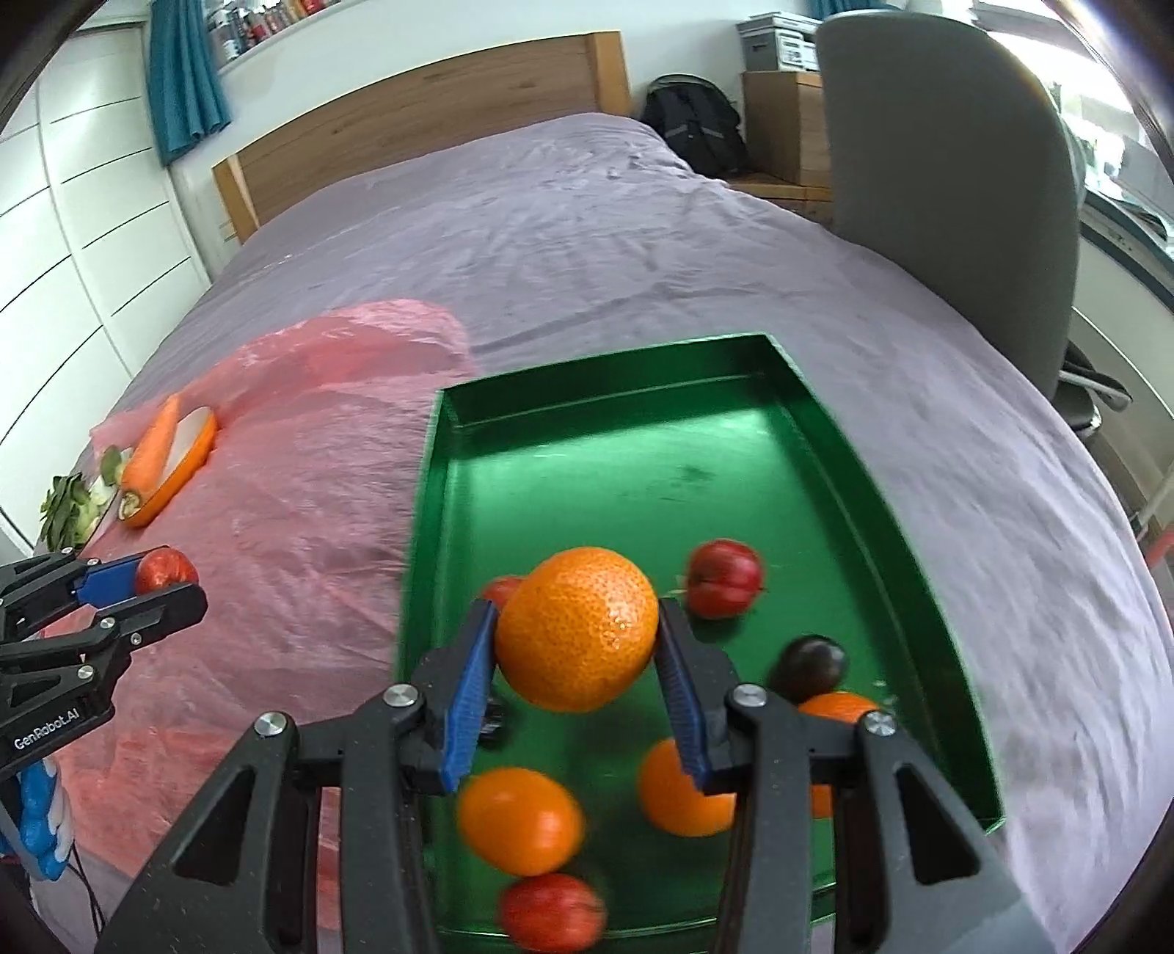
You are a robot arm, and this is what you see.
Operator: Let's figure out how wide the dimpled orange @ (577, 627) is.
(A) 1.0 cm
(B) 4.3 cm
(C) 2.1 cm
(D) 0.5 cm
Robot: (B) 4.3 cm
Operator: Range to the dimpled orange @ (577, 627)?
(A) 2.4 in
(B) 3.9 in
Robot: (B) 3.9 in
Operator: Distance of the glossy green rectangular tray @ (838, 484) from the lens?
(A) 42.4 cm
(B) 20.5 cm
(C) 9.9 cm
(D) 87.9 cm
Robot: (B) 20.5 cm
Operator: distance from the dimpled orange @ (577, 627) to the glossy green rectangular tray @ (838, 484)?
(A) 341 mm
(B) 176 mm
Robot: (B) 176 mm
